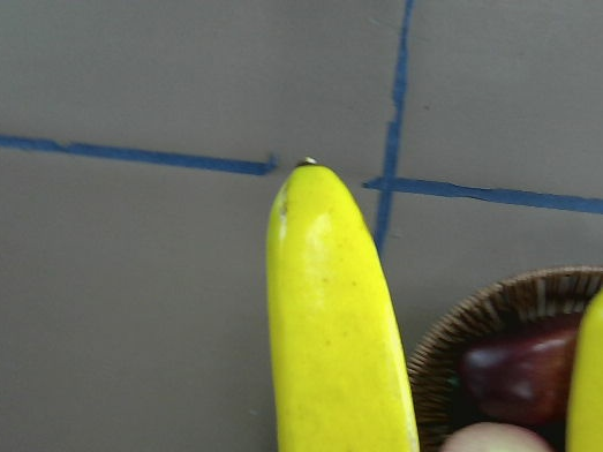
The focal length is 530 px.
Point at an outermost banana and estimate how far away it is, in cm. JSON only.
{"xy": [347, 437], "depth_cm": 12.3}
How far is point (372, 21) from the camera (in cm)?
39.7
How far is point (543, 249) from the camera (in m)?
0.374
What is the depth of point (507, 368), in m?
0.318
